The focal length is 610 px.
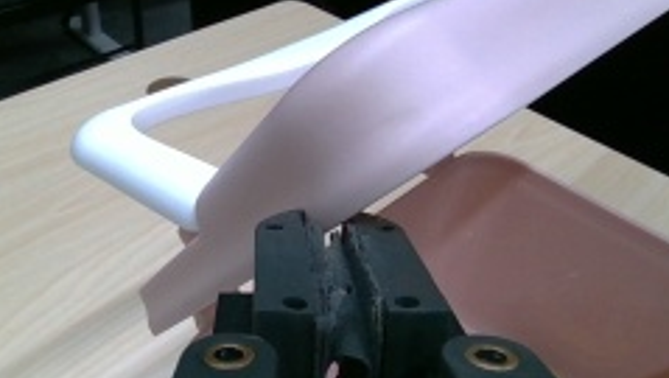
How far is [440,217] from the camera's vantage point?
342 millimetres

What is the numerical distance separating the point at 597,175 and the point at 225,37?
0.403m

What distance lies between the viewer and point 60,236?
16.46 inches

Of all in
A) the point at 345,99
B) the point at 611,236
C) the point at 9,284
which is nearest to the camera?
the point at 345,99

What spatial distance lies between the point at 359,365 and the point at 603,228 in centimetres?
26.5

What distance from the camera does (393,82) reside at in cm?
9.6

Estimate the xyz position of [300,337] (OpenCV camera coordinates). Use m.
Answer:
(-0.004, 0.019, 0.077)

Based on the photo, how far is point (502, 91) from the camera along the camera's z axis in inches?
3.82

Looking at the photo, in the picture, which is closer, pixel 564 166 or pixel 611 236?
pixel 611 236

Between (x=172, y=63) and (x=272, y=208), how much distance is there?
53.6cm

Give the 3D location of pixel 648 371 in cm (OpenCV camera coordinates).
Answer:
(16.2, 9.5, 32.6)

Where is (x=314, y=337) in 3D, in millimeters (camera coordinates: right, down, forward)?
(-3, 19, 77)

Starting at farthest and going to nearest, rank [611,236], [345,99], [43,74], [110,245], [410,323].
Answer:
[43,74], [110,245], [611,236], [345,99], [410,323]

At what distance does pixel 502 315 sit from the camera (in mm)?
379

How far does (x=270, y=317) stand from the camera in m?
0.077

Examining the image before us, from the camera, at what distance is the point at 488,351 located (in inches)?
2.94

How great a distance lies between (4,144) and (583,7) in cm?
50.1

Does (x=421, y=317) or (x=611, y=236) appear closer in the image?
(x=421, y=317)

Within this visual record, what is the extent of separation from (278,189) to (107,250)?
1.076ft

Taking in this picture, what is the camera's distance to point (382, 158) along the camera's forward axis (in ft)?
0.328

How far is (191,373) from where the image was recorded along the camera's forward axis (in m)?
0.066

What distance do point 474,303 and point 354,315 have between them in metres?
0.316

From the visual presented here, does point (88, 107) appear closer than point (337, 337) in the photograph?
No
